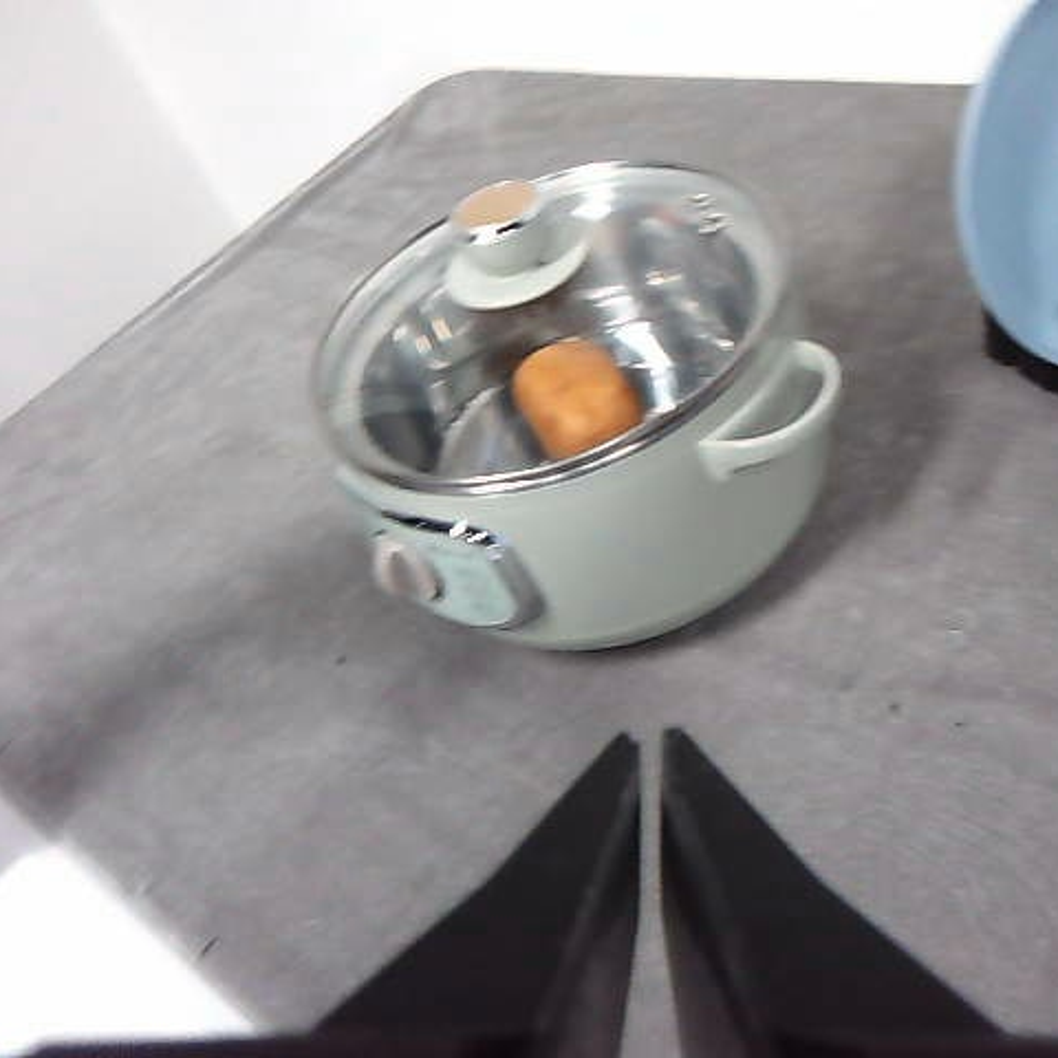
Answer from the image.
<question>Can I get the width of the round pale sage-green steamer? Answer in mm.</question>
<answer>214</answer>
<question>Can you tell me which is farther away, the grey felt-like worktop or the orange-brown oblong potato?</question>
<answer>orange-brown oblong potato</answer>
